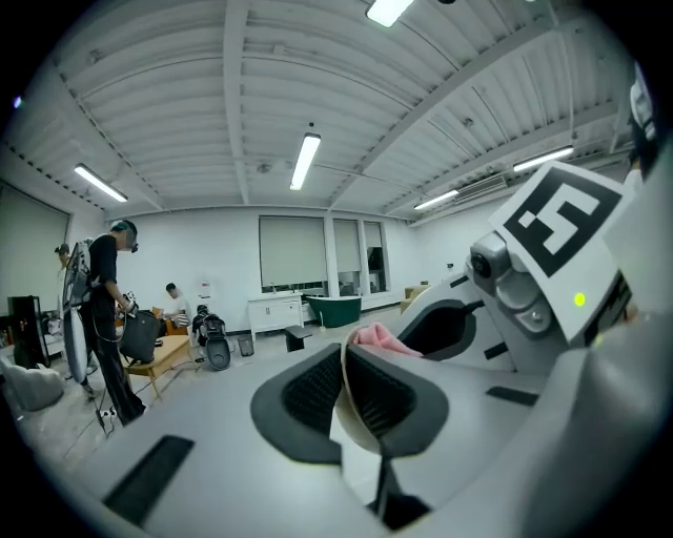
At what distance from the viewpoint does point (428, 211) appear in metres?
4.50

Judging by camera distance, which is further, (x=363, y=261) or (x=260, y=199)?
(x=363, y=261)

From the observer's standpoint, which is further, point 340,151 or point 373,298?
point 373,298

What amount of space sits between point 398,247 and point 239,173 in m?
4.44

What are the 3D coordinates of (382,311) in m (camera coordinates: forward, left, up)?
(4.047, -1.137, -1.157)

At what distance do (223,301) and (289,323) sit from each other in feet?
4.84

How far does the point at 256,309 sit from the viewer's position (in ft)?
8.58

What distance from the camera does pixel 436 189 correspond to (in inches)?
118.73

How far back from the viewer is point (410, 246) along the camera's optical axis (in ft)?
16.48

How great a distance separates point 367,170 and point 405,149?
2.297 ft

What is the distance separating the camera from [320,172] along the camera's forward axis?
2.59 metres

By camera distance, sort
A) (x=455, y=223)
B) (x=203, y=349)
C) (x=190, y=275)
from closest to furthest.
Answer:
(x=203, y=349)
(x=190, y=275)
(x=455, y=223)

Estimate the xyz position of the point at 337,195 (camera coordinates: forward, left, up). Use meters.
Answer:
(3.356, 0.050, 1.610)

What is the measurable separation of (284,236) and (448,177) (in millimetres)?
3774

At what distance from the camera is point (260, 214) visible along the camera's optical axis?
330.7cm

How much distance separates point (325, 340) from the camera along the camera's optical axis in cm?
249.2

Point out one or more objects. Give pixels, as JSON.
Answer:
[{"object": "tan bowl", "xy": [354, 409]}, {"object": "cloth", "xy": [378, 339]}]

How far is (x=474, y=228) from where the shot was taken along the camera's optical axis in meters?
3.44
